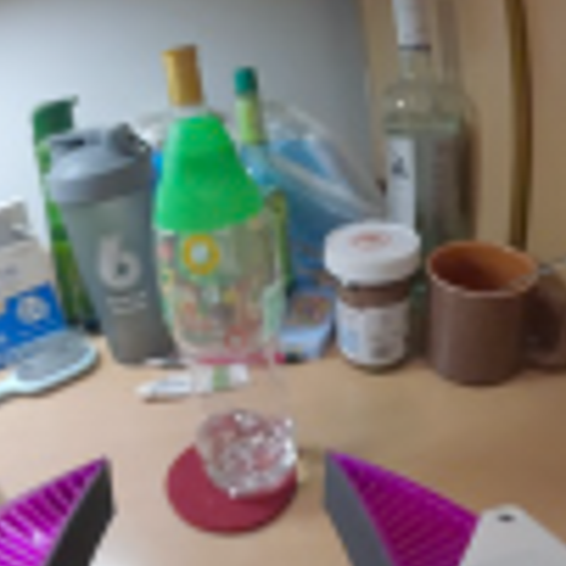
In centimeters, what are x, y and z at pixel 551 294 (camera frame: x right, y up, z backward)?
(22.3, -1.0, -36.0)

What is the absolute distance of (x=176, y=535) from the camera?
0.282 meters

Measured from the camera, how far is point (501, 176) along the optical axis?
0.410 m

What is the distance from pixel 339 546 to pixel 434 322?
0.199 m

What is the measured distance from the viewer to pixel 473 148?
43.8cm

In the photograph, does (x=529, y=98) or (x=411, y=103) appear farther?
(x=411, y=103)

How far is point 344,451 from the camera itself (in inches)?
13.52

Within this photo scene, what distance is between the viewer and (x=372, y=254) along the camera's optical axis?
0.379 metres

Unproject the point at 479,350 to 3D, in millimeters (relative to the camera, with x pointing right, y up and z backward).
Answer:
(158, -53, -369)

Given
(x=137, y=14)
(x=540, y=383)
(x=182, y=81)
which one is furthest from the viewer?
(x=137, y=14)

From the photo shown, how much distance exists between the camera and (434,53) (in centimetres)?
44.5

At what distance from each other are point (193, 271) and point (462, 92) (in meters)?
0.338

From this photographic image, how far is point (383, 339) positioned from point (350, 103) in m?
0.440

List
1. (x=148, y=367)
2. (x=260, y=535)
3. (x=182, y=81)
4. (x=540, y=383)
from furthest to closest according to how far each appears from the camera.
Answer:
(x=148, y=367) → (x=540, y=383) → (x=182, y=81) → (x=260, y=535)

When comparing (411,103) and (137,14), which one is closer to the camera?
(411,103)

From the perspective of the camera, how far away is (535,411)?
350 mm

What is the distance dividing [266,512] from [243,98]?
0.342m

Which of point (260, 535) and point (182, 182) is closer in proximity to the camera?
point (182, 182)

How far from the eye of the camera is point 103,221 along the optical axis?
0.376 m

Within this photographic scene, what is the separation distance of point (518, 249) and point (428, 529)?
0.386m

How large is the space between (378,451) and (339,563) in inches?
3.84

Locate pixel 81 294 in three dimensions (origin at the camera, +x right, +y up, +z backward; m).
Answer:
(-0.213, -0.012, -0.492)

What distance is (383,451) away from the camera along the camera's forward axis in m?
0.339
